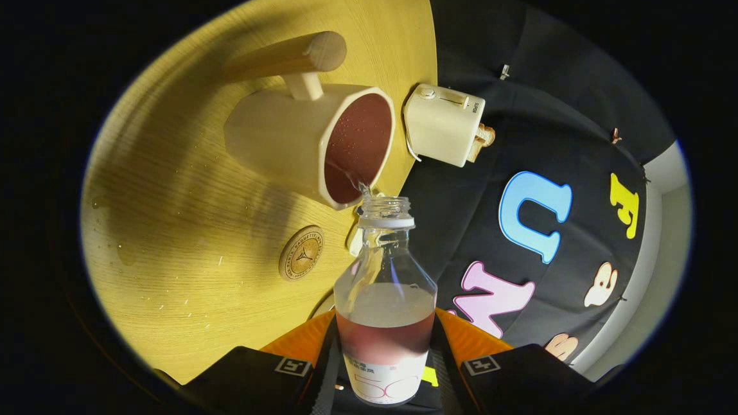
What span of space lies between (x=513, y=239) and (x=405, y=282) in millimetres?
646

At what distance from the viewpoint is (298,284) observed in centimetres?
28.4

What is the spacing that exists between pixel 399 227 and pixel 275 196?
151 millimetres

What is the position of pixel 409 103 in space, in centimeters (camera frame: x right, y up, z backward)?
(7.6, 24.8, -37.7)

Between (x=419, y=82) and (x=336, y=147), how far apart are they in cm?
42.7

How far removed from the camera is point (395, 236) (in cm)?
10.3

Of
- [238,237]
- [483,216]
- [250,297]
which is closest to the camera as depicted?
[238,237]

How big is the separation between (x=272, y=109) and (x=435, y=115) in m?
0.352

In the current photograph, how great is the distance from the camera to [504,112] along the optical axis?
0.673 meters

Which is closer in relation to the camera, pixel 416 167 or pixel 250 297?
pixel 250 297

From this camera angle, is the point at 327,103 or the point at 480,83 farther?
the point at 480,83

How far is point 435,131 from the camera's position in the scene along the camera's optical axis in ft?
1.311

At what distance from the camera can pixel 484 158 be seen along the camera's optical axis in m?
0.640

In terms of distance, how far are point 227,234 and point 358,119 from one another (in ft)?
0.500

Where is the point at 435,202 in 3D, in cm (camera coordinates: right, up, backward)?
(21.2, 2.2, -64.9)

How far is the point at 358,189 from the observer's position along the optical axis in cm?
13.2

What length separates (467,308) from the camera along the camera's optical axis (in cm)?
55.3

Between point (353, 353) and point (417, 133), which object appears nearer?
point (353, 353)

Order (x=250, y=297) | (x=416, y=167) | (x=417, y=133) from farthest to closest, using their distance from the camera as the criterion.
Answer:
(x=416, y=167)
(x=417, y=133)
(x=250, y=297)

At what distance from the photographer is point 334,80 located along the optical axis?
205 millimetres

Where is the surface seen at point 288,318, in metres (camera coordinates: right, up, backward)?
(-0.135, -0.199, -0.275)

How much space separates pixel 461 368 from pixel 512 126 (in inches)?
35.96

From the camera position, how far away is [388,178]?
1.660ft
